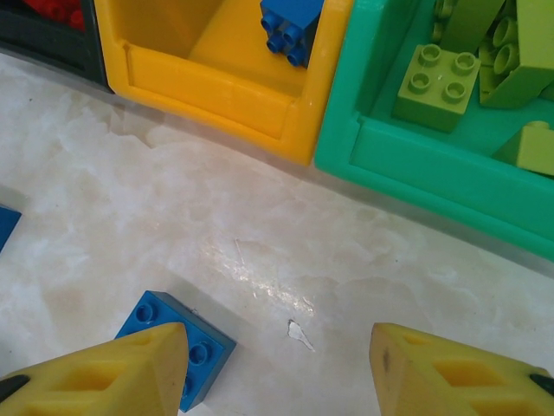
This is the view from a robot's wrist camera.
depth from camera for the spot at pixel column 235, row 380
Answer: Looking through the camera, the spot at pixel column 235, row 380 is about 6.4 in away.
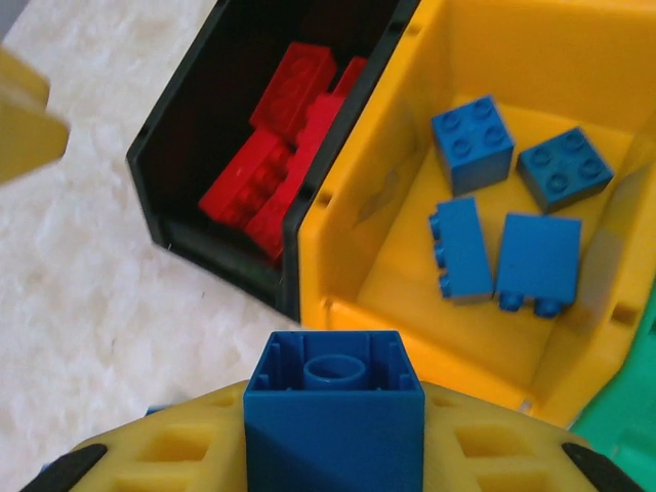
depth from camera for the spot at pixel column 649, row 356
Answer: Looking through the camera, the spot at pixel column 649, row 356 is about 4.7 in away.
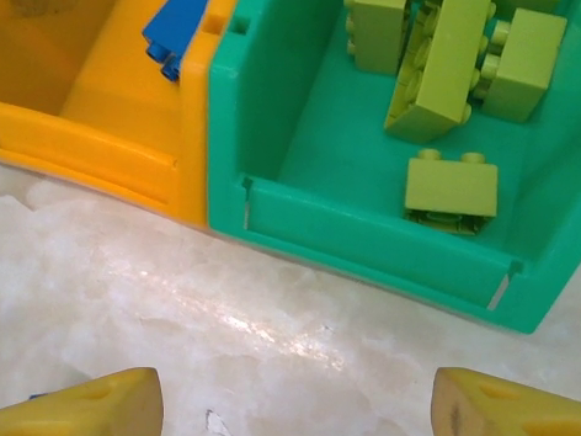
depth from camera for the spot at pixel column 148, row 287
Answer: Looking through the camera, the spot at pixel column 148, row 287 is about 8.6 in away.
